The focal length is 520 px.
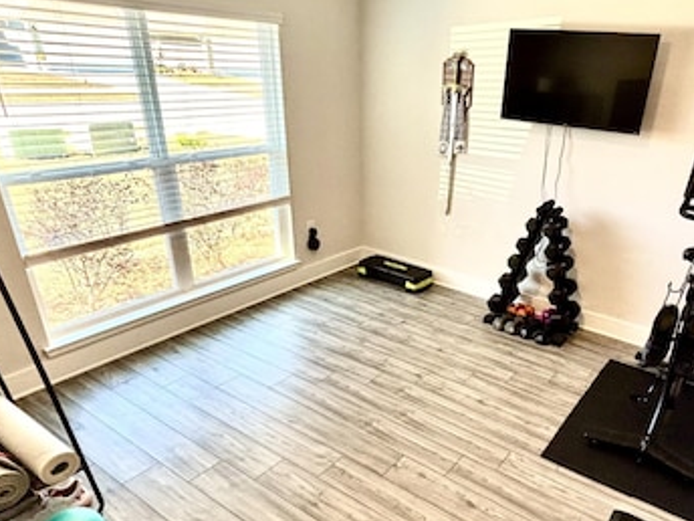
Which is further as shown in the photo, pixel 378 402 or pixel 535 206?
pixel 535 206

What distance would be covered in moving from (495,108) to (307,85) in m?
1.38

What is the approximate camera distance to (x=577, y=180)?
11.0 feet

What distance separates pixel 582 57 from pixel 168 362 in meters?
3.09

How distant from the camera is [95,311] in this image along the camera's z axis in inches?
134

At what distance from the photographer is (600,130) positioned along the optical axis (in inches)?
121

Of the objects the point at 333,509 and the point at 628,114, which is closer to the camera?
the point at 333,509

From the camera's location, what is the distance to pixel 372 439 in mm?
2524

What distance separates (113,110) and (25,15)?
517 mm

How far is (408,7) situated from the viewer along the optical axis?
3.99 meters

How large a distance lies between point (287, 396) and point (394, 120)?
8.07 ft

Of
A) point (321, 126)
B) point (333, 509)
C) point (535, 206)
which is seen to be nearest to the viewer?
point (333, 509)

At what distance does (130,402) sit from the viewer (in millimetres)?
2953

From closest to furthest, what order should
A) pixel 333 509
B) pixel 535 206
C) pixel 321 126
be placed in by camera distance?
1. pixel 333 509
2. pixel 535 206
3. pixel 321 126

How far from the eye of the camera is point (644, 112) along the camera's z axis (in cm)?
293

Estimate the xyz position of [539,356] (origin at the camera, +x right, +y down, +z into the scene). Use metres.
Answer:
(1.29, 0.64, 3.21)

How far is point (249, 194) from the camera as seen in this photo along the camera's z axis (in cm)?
395

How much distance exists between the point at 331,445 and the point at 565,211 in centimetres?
224

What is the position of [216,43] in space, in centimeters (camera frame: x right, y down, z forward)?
(-74, -129, 354)

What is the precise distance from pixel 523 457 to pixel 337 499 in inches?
35.7

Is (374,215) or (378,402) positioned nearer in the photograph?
(378,402)

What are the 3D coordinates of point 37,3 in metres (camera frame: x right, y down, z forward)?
(-1.37, -1.15, 2.84)

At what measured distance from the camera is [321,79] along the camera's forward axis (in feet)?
13.6
